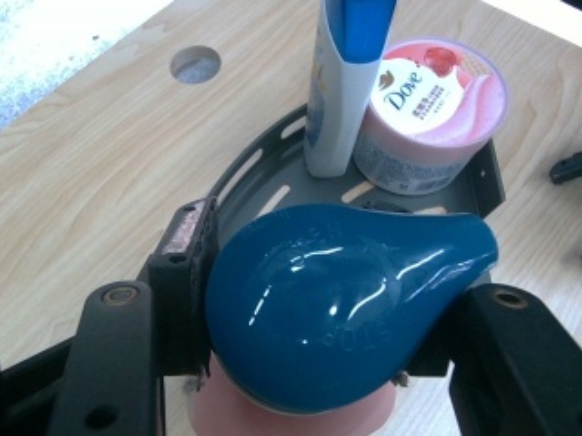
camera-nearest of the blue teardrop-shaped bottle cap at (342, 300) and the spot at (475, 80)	The blue teardrop-shaped bottle cap at (342, 300).
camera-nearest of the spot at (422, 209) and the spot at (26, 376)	The spot at (26, 376).
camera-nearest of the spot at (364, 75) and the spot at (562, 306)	The spot at (364, 75).
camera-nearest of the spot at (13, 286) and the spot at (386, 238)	The spot at (386, 238).
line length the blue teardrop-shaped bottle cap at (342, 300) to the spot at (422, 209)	26.2cm.
